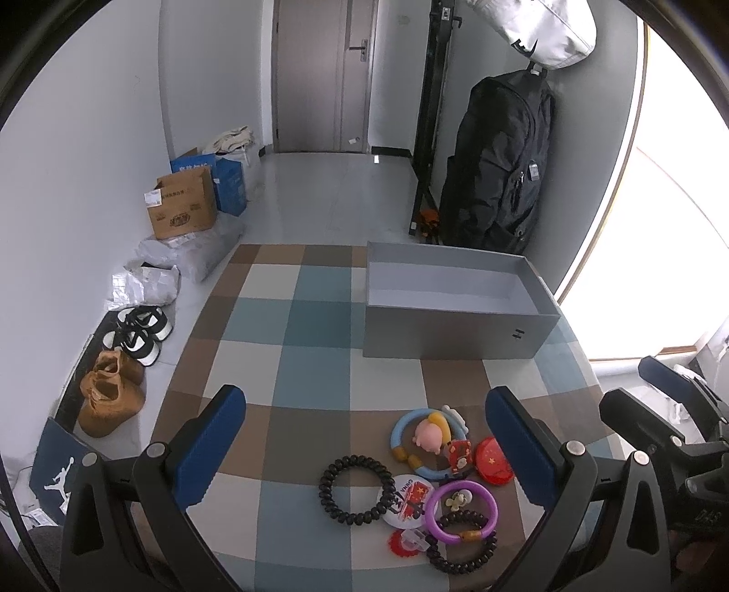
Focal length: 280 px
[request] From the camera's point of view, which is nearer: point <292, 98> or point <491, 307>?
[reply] The nearer one is point <491, 307>.
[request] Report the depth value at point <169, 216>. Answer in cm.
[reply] It's 84.8 cm away.
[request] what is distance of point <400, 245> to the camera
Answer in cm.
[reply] Somewhere near 27.6 cm.
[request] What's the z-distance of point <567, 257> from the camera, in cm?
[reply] Its depth is about 40.2 cm.
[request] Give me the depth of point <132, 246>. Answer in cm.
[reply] It's about 79.1 cm away.
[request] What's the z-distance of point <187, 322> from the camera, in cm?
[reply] Its depth is about 78.7 cm.
